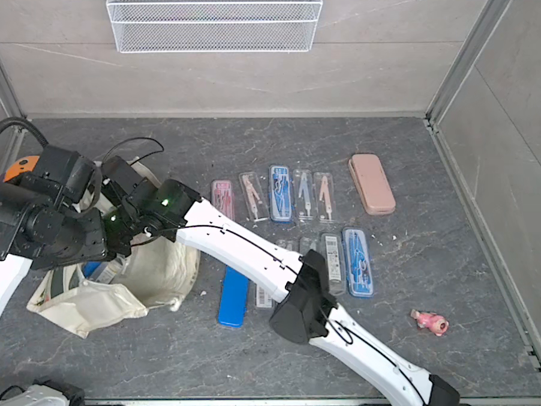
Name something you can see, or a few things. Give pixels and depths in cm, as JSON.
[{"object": "clear case pink compass", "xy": [258, 205], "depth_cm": 102.8}, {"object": "pink glasses case", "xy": [373, 184], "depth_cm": 106.3}, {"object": "white wire mesh basket", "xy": [138, 4], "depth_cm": 92.5}]
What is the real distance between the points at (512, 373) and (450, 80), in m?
0.70
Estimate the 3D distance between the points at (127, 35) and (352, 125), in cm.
65.9
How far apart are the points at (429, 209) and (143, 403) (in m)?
0.77
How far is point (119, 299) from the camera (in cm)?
71.2
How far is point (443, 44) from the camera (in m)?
1.10
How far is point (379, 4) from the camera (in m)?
1.01
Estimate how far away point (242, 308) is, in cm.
87.2
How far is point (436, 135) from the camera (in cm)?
125.8
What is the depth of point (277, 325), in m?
0.65
